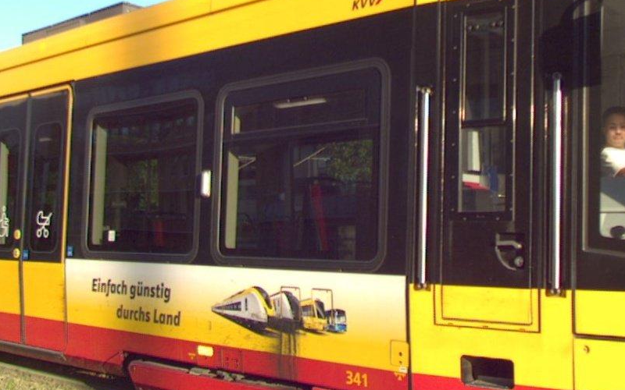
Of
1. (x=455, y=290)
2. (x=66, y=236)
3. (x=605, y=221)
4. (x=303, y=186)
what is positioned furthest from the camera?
(x=66, y=236)

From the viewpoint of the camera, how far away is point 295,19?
204 inches

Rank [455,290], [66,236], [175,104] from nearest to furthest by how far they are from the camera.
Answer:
[455,290] → [175,104] → [66,236]

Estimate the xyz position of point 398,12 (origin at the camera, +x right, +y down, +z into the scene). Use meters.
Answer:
(0.51, -1.05, 4.63)

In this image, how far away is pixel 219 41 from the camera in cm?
569

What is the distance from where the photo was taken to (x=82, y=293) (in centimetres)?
662

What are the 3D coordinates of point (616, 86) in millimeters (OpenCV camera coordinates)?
(2290, -792, 5879)

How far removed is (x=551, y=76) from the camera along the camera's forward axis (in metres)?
4.10

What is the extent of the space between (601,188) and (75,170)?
458 centimetres

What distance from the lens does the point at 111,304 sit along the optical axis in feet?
20.8

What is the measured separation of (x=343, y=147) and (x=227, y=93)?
119 centimetres

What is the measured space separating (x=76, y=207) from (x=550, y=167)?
4.41 m

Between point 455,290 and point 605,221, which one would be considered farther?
point 455,290

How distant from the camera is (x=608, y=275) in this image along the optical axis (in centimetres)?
391

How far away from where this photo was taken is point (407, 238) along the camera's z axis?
451cm

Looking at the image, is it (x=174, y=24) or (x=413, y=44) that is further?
(x=174, y=24)

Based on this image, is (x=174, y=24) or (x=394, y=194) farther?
(x=174, y=24)

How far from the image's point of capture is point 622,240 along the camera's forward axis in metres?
3.94

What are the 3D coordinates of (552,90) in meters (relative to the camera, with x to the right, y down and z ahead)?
(1.27, -0.53, 4.12)

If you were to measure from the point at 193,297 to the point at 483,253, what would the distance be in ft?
7.56

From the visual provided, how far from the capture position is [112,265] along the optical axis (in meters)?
6.37

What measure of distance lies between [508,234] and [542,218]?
0.21 meters

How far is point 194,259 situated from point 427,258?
6.24 ft
